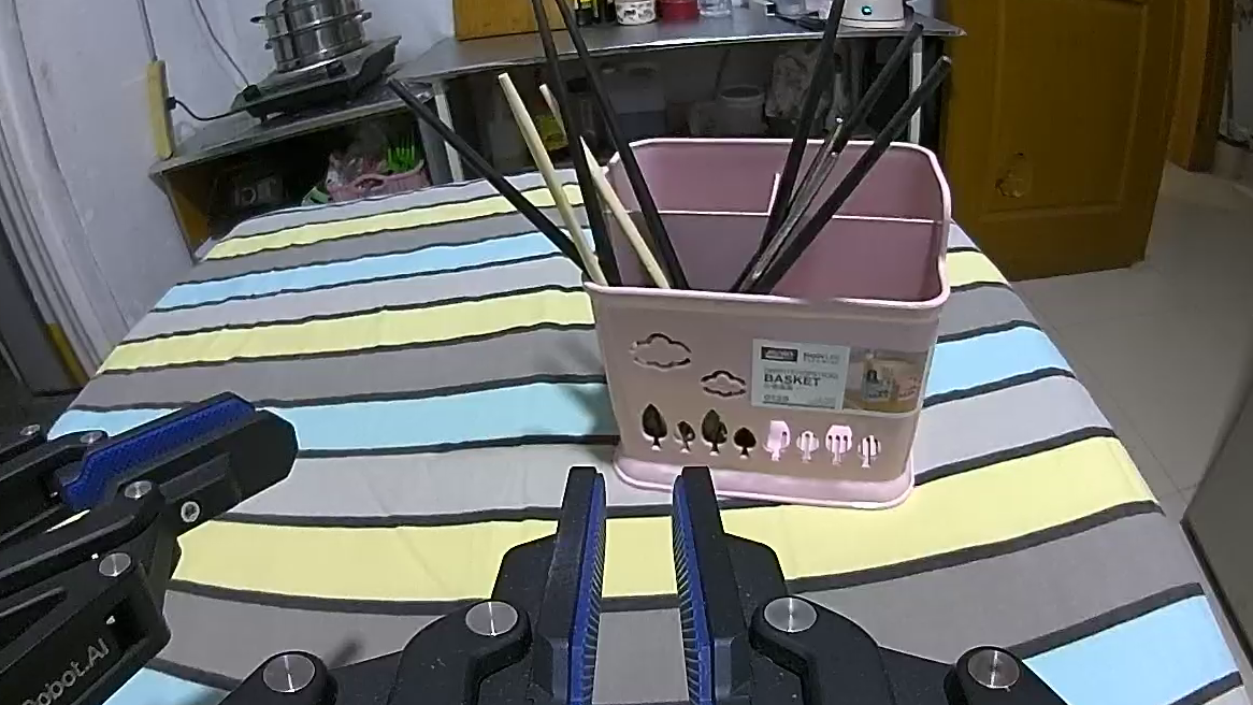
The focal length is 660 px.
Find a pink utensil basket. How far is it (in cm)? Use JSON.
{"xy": [766, 375], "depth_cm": 26.2}
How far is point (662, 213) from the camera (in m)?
0.29
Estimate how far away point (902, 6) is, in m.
1.18
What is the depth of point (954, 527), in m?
0.26
